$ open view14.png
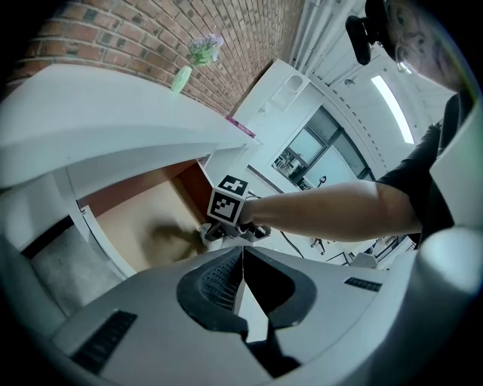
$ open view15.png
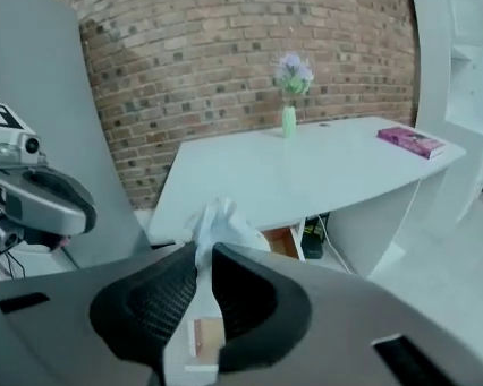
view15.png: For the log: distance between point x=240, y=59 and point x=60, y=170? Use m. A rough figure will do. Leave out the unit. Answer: 0.90
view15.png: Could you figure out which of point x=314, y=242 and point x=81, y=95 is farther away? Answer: point x=314, y=242
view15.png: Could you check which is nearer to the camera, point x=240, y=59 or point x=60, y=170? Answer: point x=60, y=170
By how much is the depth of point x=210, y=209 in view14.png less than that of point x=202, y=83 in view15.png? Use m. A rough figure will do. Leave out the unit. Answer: 0.47
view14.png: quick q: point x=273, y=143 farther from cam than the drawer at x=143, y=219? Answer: Yes
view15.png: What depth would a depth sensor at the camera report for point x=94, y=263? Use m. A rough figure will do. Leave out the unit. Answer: 0.53
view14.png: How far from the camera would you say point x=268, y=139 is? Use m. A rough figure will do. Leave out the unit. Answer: 2.77
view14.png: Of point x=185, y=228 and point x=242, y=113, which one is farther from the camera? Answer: point x=242, y=113
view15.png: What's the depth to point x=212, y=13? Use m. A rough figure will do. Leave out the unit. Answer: 0.51
